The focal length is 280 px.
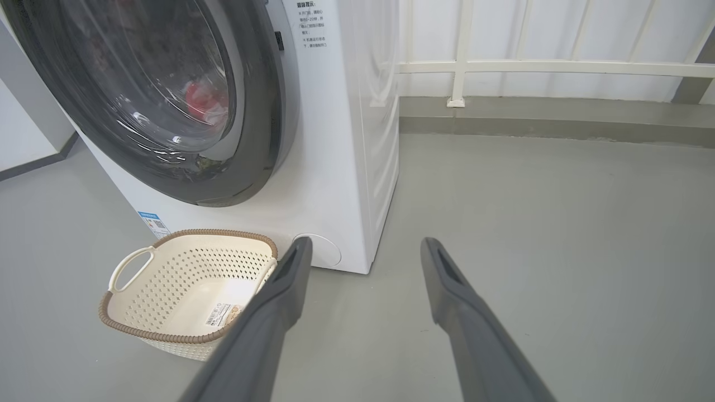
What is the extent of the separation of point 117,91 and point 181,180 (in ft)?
0.629

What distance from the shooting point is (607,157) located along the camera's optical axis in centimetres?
82.8

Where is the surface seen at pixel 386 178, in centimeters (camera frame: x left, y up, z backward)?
(-7.4, 5.5, -66.1)

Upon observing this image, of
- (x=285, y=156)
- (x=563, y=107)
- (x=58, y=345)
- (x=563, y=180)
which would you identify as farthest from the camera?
(x=563, y=107)

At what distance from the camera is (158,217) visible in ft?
2.104

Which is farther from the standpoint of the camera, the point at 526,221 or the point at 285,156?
the point at 526,221

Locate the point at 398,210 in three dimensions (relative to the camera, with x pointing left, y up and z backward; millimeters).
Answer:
(-115, -25, -746)

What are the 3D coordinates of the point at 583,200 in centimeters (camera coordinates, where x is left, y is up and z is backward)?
(-59.0, 0.2, -69.6)

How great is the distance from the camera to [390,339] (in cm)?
48.0

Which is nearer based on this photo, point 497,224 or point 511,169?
point 497,224

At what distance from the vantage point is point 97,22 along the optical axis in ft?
1.332

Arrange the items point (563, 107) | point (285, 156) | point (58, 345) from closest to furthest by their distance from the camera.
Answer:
point (285, 156) → point (58, 345) → point (563, 107)

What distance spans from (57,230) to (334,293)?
99.1 centimetres

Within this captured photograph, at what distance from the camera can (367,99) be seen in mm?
427

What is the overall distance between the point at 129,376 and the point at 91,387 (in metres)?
0.070

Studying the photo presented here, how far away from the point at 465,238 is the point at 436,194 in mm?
177

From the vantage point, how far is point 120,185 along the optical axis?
0.600 meters

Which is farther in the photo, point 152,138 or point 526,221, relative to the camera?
point 526,221

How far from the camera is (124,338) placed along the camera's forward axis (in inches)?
21.14

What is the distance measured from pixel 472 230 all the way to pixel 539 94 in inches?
29.80

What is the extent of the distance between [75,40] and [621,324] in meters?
1.017

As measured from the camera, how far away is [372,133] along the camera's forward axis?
1.559ft

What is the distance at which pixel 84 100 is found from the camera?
17.76 inches
